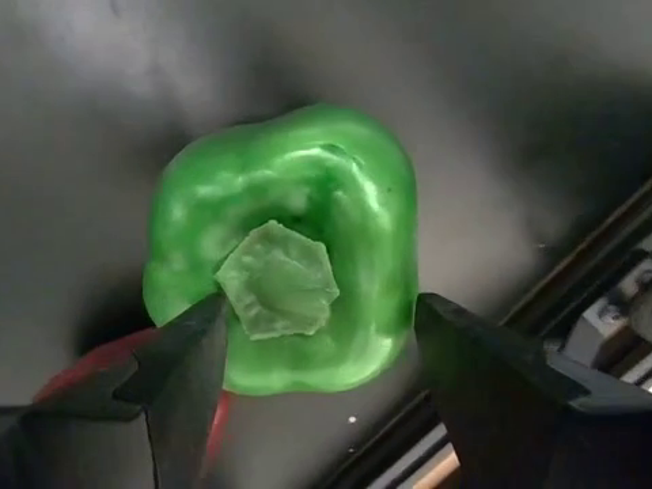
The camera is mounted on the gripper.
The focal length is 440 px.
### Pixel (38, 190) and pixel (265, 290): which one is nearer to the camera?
Pixel (265, 290)

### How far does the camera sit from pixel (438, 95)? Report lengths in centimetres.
Around 17.2 centimeters

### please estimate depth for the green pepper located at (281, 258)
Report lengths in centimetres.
Around 10.3 centimeters

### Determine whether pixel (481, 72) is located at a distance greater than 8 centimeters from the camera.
Yes

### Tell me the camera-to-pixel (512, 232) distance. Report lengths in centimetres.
Around 19.9 centimeters

